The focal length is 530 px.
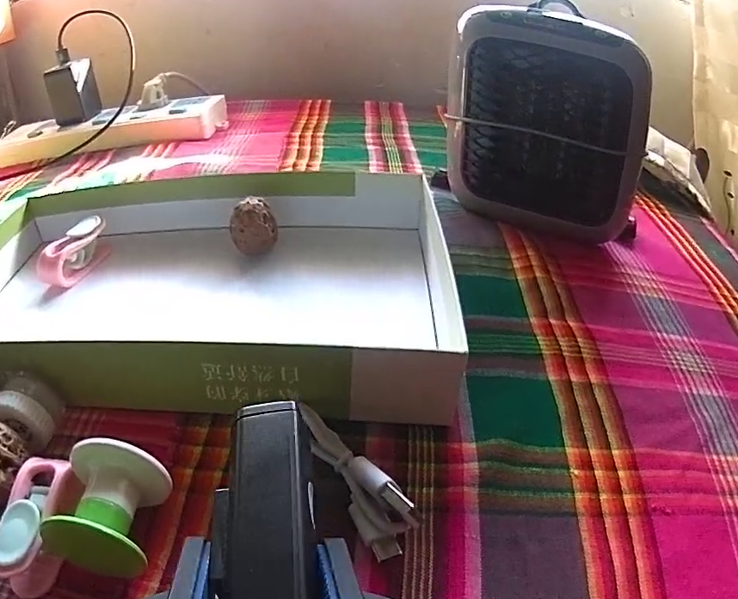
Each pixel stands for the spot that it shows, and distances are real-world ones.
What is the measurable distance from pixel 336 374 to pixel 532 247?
172mm

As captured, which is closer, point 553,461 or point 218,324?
point 553,461

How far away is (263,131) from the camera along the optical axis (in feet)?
1.527

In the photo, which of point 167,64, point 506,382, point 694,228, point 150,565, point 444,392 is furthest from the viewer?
point 167,64

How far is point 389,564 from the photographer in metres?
0.140

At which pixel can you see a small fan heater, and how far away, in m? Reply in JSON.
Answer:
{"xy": [550, 124], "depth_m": 0.270}

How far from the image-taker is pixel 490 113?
282 millimetres

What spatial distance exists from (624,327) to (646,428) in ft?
0.223

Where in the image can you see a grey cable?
(361, 489)

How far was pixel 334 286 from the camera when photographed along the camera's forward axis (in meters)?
0.251

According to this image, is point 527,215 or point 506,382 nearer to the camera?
point 506,382

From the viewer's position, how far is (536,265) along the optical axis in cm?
28.1

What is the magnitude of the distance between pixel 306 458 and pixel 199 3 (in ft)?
2.051

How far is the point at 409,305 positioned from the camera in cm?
24.1

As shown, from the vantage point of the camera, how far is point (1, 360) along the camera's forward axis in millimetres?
165

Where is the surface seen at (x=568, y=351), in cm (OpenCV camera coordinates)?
(8.9, 1.9, 22.4)

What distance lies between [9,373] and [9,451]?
0.042 meters

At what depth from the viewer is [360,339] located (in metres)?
0.221

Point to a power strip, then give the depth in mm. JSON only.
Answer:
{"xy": [113, 137], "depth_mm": 447}

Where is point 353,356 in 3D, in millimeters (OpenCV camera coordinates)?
(-5, 18, 166)
